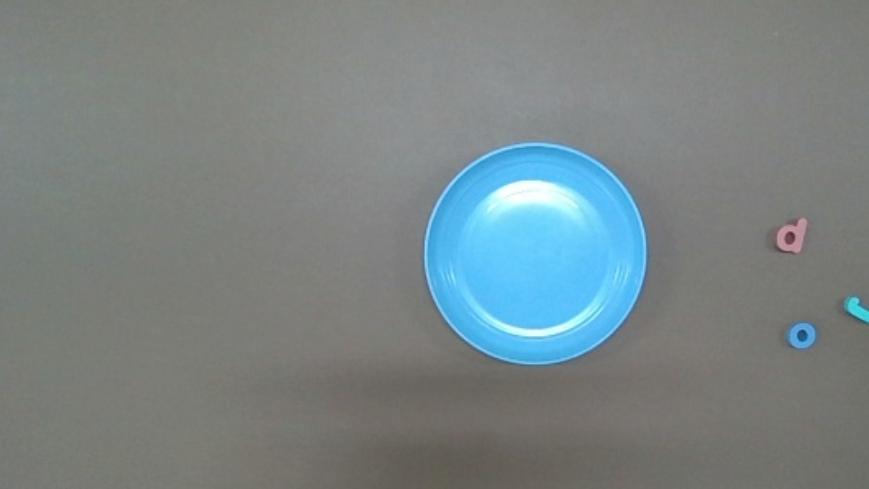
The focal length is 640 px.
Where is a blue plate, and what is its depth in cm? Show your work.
Location: (535, 251)
Endpoints: (423, 254), (646, 254)
Span in pixels = 646 - 423 = 223 px
Actual span: about 19.8 cm
Distance = focal length * actual span / span in pixels = 640 * 19.8 / 223 = 56.8 cm
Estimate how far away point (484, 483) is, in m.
0.615
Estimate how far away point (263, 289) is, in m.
0.594
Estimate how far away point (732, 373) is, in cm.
60.3
